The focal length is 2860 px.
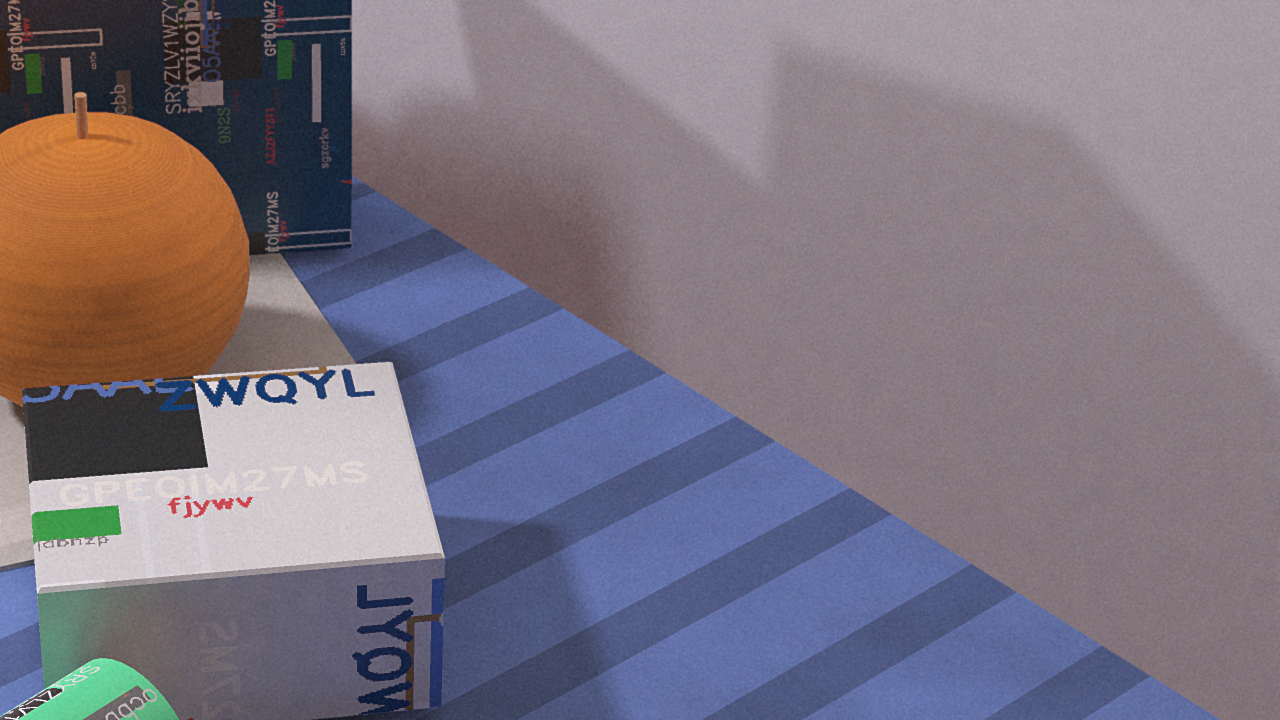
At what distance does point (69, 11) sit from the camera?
663 millimetres

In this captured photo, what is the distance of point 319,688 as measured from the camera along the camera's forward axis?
0.56m

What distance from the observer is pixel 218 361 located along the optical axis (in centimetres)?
67.0

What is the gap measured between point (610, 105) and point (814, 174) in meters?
0.11

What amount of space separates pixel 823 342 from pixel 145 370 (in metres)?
0.50

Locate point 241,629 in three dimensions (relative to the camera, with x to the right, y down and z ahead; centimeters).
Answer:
(-7.6, 5.2, 54.7)

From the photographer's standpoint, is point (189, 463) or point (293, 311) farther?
point (293, 311)

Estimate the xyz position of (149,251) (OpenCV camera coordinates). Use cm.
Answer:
(-10.5, -2.3, 61.0)

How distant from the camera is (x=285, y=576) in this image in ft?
1.78

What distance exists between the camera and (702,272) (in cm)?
113.0

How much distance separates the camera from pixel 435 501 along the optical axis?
2.067ft

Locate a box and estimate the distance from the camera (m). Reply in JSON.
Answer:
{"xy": [239, 541], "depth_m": 0.548}

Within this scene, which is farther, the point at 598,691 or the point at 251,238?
the point at 251,238

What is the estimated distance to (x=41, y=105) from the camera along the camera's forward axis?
674 mm

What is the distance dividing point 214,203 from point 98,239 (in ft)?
0.10

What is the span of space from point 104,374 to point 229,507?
7.3cm

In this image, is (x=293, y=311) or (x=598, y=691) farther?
(x=293, y=311)

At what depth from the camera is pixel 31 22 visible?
662mm
